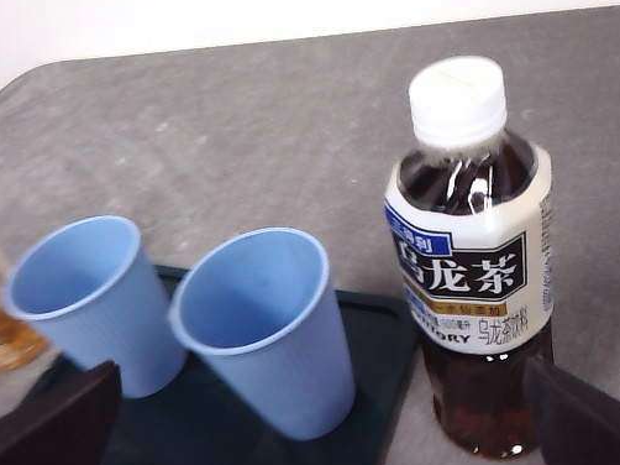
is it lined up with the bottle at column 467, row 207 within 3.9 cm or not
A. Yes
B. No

B. No

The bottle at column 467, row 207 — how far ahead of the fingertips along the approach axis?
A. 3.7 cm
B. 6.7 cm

B. 6.7 cm

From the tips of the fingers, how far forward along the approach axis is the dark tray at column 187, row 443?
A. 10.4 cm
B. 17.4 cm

B. 17.4 cm

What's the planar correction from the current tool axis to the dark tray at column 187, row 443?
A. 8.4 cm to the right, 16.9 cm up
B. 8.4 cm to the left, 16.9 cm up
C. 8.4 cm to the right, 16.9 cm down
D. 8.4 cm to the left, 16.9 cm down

D. 8.4 cm to the left, 16.9 cm down

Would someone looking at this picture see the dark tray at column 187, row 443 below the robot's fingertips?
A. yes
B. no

A. yes

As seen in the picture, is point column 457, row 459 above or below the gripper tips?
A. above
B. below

B. below

